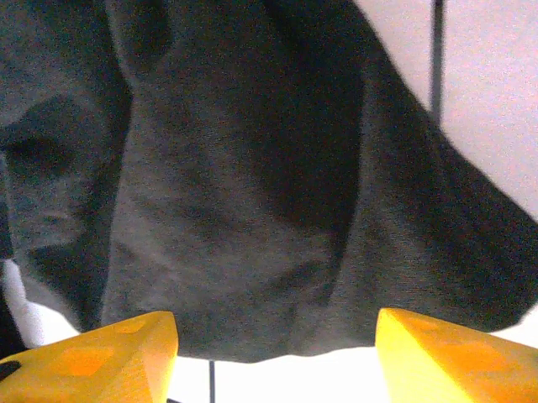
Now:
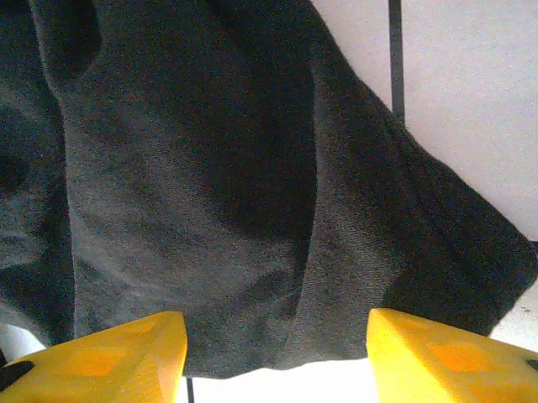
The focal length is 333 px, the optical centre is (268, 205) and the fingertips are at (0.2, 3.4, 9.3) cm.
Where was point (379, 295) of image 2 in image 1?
[416, 283]
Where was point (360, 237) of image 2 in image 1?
[402, 228]
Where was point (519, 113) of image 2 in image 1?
out of view
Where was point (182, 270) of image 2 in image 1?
[223, 256]
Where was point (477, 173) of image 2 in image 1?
[511, 177]
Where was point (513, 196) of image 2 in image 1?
out of view
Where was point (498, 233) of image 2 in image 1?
[530, 235]
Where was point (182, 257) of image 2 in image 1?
[225, 243]
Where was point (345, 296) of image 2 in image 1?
[382, 284]
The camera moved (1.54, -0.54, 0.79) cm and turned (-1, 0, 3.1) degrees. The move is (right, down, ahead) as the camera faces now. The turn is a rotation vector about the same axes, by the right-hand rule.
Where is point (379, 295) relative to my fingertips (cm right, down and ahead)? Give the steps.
In image 1: (416, 283)
Lens distortion: small
Without the rotation = (416, 283) rotated by (1, 0, -3.1) degrees = (419, 269)
Shift in x = 419 - 379 = 40 px
Pixels from centre = 419 - 268 = 151 px
Depth = (focal length · move right - pixels from centre · move ahead) / shift = (333 · 1.54 - 151 · 0.79) / 40 = (512.82 - 119.29) / 40 = 393.53 / 40 = 9.8 cm
Right of the camera = (x - centre x) · depth / focal length = (379 - 268) · 9.8 / 333 = 3.3 cm
Down from the camera = (y - centre y) · depth / focal length = (295 - 205) · 9.8 / 333 = 2.6 cm
Offset = (right, down, depth) - fingertips = (3.3, 2.6, 9.8) - (0.2, 3.4, 9.3) = (3.1, -0.8, 0.5) cm
Between the fingers? maybe
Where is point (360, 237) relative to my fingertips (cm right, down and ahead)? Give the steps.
In image 1: (402, 228)
Lens distortion: small
Without the rotation = (402, 228) rotated by (1, 0, -3.1) degrees = (403, 215)
Shift in x = 403 - 360 = 43 px
Pixels from centre = 403 - 268 = 135 px
Depth = (focal length · move right - pixels from centre · move ahead) / shift = (333 · 1.54 - 135 · 0.79) / 43 = (512.82 - 106.65) / 43 = 406.17 / 43 = 9.4 cm
Right of the camera = (x - centre x) · depth / focal length = (360 - 268) · 9.4 / 333 = 2.6 cm
Down from the camera = (y - centre y) · depth / focal length = (237 - 205) · 9.4 / 333 = 0.9 cm
Offset = (right, down, depth) - fingertips = (2.6, 0.9, 9.4) - (0.2, 3.4, 9.3) = (2.4, -2.5, 0.1) cm
Between the fingers? no
